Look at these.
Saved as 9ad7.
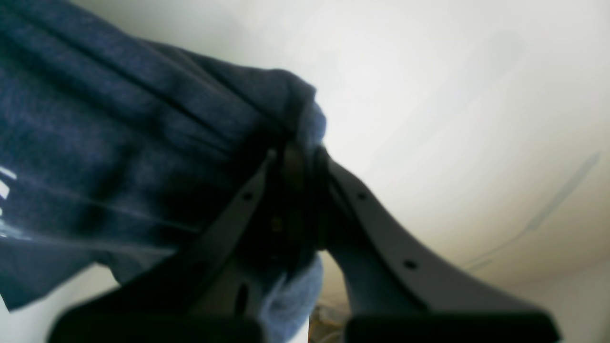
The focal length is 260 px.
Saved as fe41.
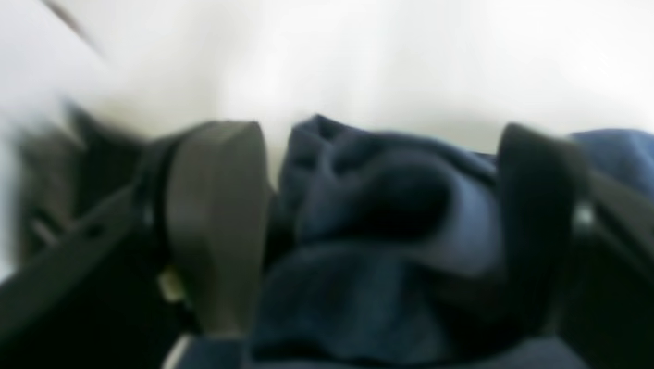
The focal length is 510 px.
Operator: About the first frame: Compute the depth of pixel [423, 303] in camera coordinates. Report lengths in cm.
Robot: 4.8 cm from the camera.
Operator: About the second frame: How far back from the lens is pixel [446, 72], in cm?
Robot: Depth: 29.1 cm.
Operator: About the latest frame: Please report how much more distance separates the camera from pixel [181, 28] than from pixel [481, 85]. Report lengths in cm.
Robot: Looks like 5.3 cm.
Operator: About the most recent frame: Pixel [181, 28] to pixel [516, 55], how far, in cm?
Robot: ~21.1 cm
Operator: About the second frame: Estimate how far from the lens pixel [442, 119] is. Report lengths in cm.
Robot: Close to 28.1 cm.
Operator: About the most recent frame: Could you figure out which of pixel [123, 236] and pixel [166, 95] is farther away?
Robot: Pixel [166, 95] lies farther out.
